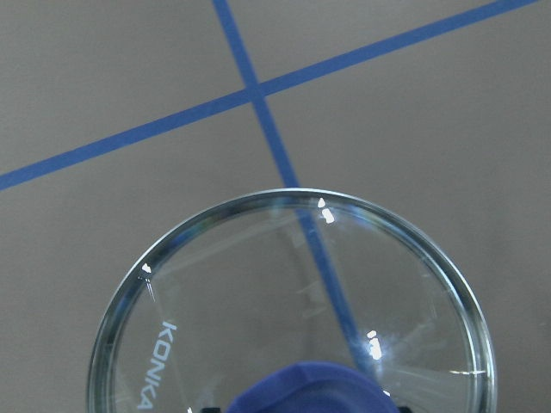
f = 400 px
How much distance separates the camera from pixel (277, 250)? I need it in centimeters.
Estimated at 24.8 centimeters.
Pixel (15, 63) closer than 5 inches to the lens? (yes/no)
no
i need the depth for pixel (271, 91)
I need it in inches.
Maybe 11.0 inches.
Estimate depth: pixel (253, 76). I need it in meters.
I'd estimate 0.281 meters.
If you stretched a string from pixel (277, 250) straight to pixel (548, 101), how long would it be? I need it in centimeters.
Just about 22.1 centimeters.
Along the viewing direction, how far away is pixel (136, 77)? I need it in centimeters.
28.0 centimeters, roughly.
